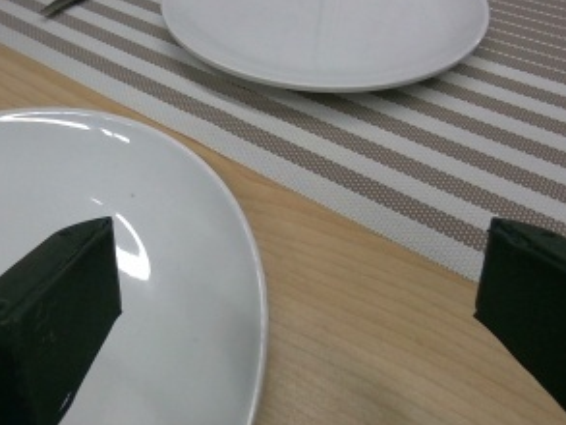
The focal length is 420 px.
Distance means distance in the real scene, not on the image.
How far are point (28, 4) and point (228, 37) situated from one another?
157 mm

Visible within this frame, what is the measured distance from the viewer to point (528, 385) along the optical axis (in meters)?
0.143

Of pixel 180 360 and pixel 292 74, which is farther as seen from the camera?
pixel 292 74

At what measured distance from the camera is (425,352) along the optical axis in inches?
5.84

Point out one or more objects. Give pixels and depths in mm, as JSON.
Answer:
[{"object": "placemat", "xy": [433, 130], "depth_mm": 216}, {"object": "plate", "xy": [6, 207], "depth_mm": 169}]

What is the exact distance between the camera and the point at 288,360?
5.71 inches

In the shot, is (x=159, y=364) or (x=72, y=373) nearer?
(x=72, y=373)

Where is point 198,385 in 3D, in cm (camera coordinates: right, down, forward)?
(-2.6, 5.3, 12.7)

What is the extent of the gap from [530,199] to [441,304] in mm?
71

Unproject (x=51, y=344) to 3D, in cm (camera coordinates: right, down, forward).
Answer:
(-3.7, 2.1, 6.4)

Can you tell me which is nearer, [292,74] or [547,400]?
[547,400]

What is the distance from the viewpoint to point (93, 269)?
77 mm

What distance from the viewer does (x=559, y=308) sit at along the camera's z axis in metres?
0.075

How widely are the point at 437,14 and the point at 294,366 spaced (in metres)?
0.236

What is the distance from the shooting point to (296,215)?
0.182 meters

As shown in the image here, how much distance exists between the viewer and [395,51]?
0.810 ft

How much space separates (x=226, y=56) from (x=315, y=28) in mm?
75

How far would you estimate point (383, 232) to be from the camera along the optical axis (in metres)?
0.177
